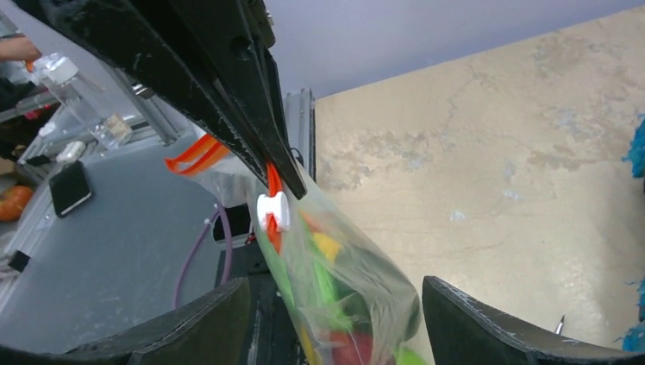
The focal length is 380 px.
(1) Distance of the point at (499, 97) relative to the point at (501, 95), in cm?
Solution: 0.7 centimetres
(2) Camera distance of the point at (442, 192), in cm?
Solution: 47.6 centimetres
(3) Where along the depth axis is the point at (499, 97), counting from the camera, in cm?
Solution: 55.9 centimetres
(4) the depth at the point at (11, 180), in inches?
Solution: 100.9 inches
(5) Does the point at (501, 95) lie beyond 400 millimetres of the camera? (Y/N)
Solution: Y
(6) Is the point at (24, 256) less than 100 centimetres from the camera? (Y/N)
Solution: Y
